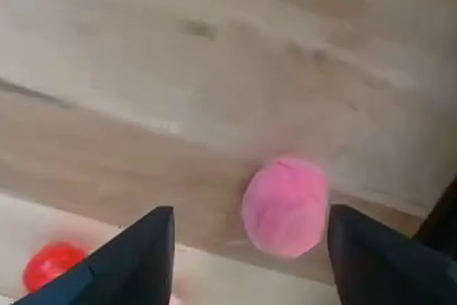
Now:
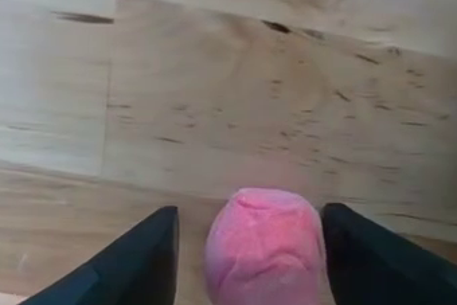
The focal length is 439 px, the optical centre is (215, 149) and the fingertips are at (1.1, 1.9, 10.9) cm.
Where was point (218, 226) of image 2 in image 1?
[257, 180]
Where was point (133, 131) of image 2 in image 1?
[211, 108]
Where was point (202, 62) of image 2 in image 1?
[268, 71]
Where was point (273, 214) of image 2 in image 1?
[295, 176]
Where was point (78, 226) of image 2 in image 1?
[151, 169]
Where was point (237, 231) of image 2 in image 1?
[270, 185]
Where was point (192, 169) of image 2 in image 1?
[246, 140]
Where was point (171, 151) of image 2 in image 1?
[235, 126]
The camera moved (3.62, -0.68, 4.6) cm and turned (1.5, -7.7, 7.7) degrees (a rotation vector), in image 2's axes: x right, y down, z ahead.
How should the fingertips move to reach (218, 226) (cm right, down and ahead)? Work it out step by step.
In image 1: (257, 180)
Lens distortion: small
Corrected for the turn = (257, 180) rotated by (-1.5, 7.7, -7.7) degrees = (322, 182)
Parallax in x = 322 - 218 = 104 px
Pixels from centre = 322 - 215 = 107 px
Depth = (focal length × move right - pixels from centre × move ahead) / parallax = (439 × 3.62 - 107 × 4.6) / 104 = (1589.18 - 492.2) / 104 = 1096.98 / 104 = 10.5 cm
Right of the camera = (x - centre x) × depth / focal length = (218 - 215) × 10.5 / 439 = 0.1 cm
Down from the camera = (y - centre y) × depth / focal length = (226 - 149) × 10.5 / 439 = 1.8 cm
From the fingertips = (right, down, depth) - fingertips = (0.1, 1.8, 10.5) - (1.1, 1.9, 10.9) = (-1.0, -0.1, -0.4) cm
Would the fingertips close on that exact spot? yes
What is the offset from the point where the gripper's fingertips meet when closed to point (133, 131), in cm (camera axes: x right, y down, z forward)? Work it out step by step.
In image 1: (211, 108)
Lens distortion: small
Corrected for the turn = (211, 108) rotated by (-1.5, 7.7, -7.7) degrees = (265, 116)
Parallax in x = 265 - 133 = 132 px
Pixels from centre = 265 - 215 = 50 px
Depth = (focal length × move right - pixels from centre × move ahead) / parallax = (439 × 3.62 - 50 × 4.6) / 132 = (1589.18 - 230) / 132 = 1359.18 / 132 = 10.3 cm
Right of the camera = (x - centre x) × depth / focal length = (133 - 215) × 10.3 / 439 = -1.9 cm
Down from the camera = (y - centre y) × depth / focal length = (131 - 149) × 10.3 / 439 = -0.4 cm
From the fingertips = (right, down, depth) - fingertips = (-1.9, -0.4, 10.3) - (1.1, 1.9, 10.9) = (-3.0, -2.3, -0.6) cm
Would the fingertips close on that exact spot? no
